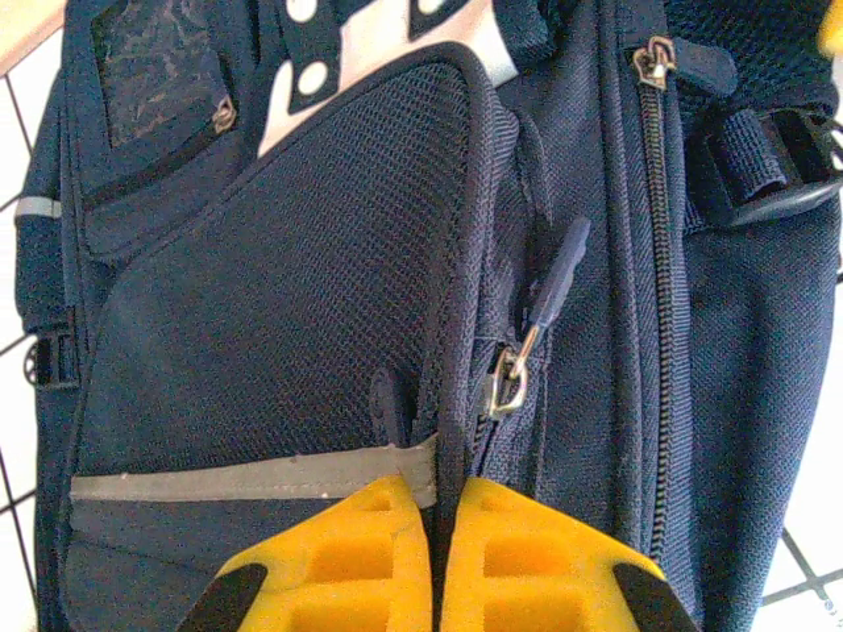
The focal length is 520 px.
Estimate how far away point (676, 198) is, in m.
0.130
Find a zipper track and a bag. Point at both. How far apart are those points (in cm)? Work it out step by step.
Zipper track: at (651, 95), depth: about 13.3 cm
Bag: at (277, 329), depth: about 13.9 cm
Gap across the image: about 11.5 cm
Depth gap = 13.9 - 13.3 = 0.6 cm
Distance = sqrt(gap across the image^2 + depth gap^2) = sqrt(11.5^2 + 0.6^2) = 11.5 cm
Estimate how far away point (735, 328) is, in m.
0.139
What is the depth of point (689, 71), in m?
0.139
